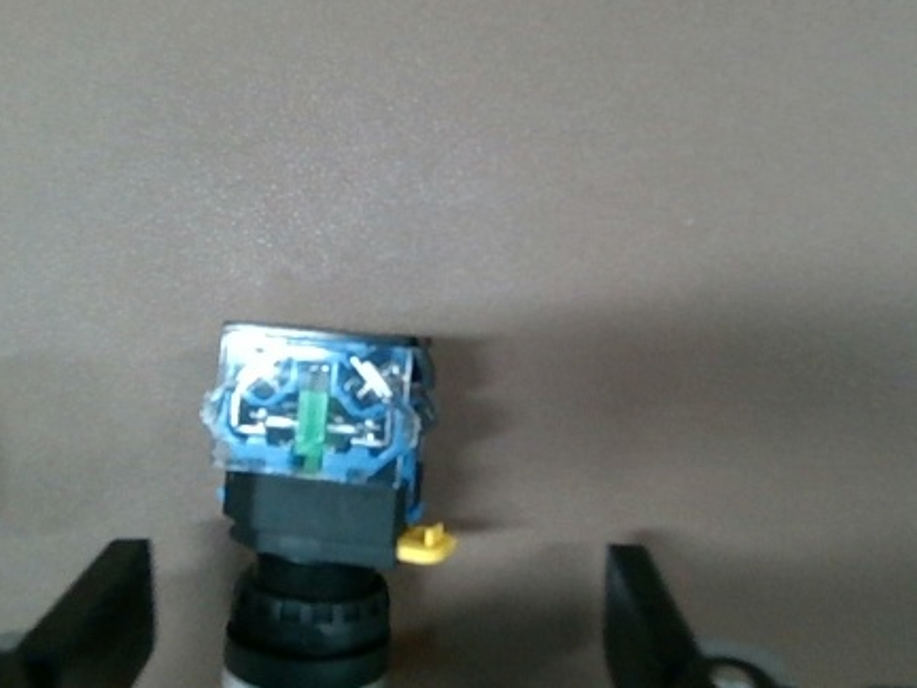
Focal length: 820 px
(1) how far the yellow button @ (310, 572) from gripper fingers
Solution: roughly 3.0 cm
